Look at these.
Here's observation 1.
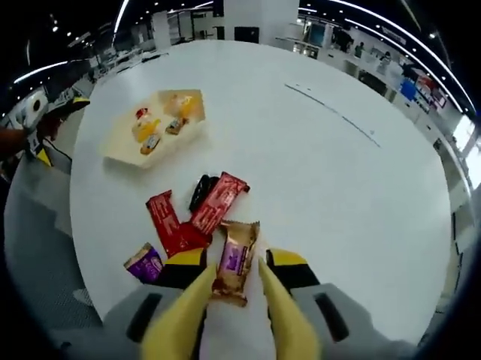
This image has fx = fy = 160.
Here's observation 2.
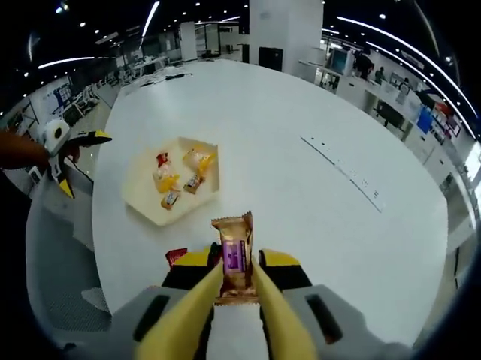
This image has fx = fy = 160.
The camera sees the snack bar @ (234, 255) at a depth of one hundred twenty millimetres.
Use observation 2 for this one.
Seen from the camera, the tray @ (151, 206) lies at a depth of two hundred sixty-six millimetres.
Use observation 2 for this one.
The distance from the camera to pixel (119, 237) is two hundred twenty-six millimetres.
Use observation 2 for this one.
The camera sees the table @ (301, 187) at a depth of two hundred ninety-nine millimetres.
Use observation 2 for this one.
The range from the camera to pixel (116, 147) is four hundred millimetres.
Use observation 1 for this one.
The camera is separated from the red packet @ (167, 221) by one hundred fifty millimetres.
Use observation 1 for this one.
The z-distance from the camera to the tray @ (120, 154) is two hundred nineteen millimetres.
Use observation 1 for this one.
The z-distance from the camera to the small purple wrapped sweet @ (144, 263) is one hundred twenty-six millimetres.
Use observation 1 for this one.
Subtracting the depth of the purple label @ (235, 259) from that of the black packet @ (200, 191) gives forty-five millimetres.
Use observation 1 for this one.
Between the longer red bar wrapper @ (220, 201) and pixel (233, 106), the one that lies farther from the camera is pixel (233, 106).
